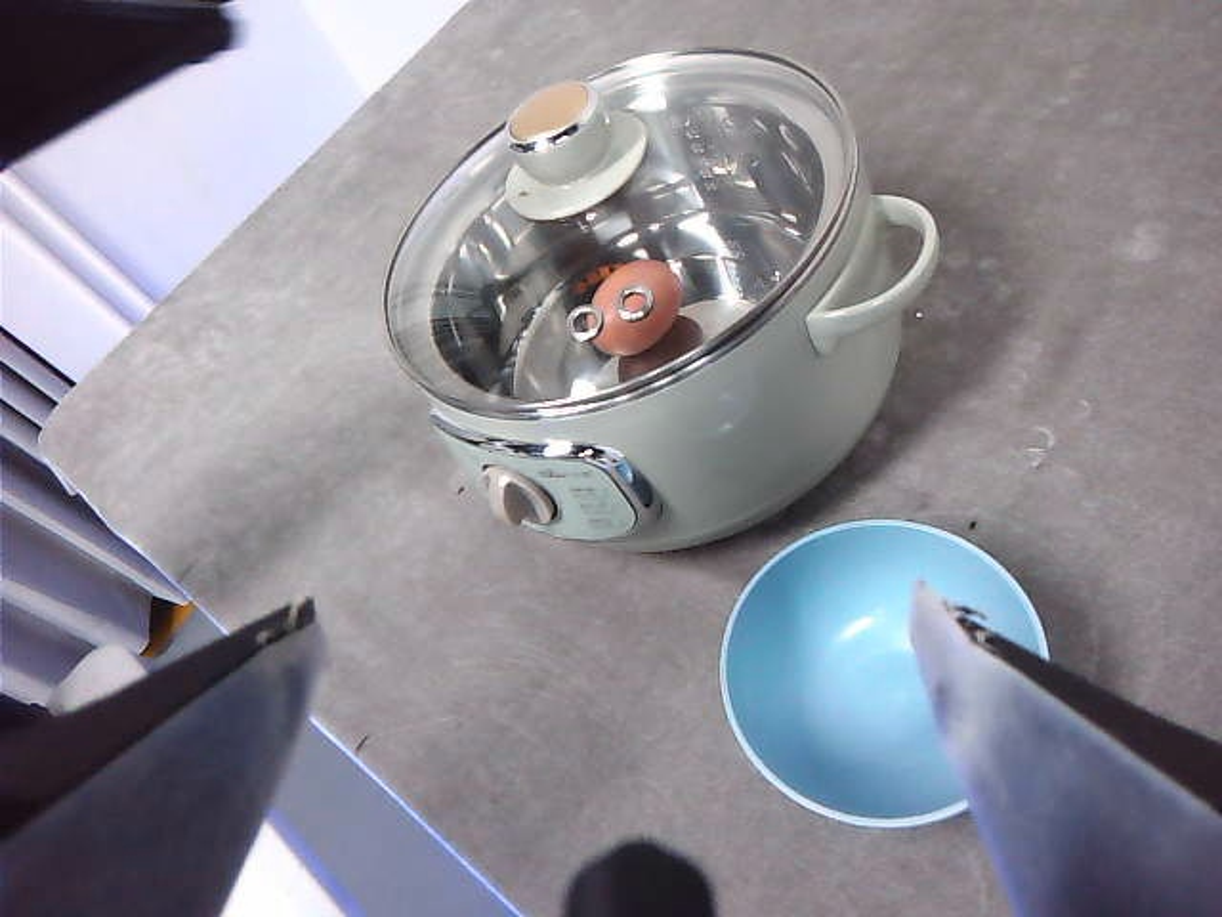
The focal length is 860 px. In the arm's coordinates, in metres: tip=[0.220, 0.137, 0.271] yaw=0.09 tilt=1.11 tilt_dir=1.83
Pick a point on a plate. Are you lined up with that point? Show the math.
Plate: at (883, 667)
Spot straight below the gripper: below the picture
Gap right in the picture ≈ 0.035 m
Gap up in the picture ≈ 0.103 m
Picture right, in the arm's axes = (cos(yaw), sin(yaw)) = (cos(0.09), sin(0.09)) = (0.996, 0.090)
Picture up, in the arm's axes = (-sin(yaw), cos(yaw)) = (-0.090, 0.996)
Move = gap right · picture right + gap up · picture up = 0.035 · (0.996, 0.090) + 0.103 · (-0.090, 0.996) = (0.026, 0.106) m
Target = tip + move = (0.220, 0.137) + (0.026, 0.106) = (0.246, 0.243) m
Length of the move = √(0.026² + 0.106²) = 0.109 m
Lined up (within 0.02 m)? 0.109 ≥ 0.02, so no
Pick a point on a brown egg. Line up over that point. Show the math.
Brown egg: at (640, 300)
Spot straight below the gripper: below the picture
Gap right in the picture ≈ -0.046 m
Gap up in the picture ≈ 0.281 m
Picture right, in the arm's axes = (cos(yaw), sin(yaw)) = (cos(0.09), sin(0.09)) = (0.996, 0.090)
Picture up, in the arm's axes = (-sin(yaw), cos(yaw)) = (-0.090, 0.996)
Move = gap right · picture right + gap up · picture up = -0.046 · (0.996, 0.090) + 0.281 · (-0.090, 0.996) = (-0.071, 0.276) m
Target = tip + move = (0.220, 0.137) + (-0.071, 0.276) = (0.149, 0.413) m
Length of the move = √((-0.071)² + 0.276²) = 0.285 m
Lined up to begin with (within 0.02 m)? 0.285 ≥ 0.02, so no
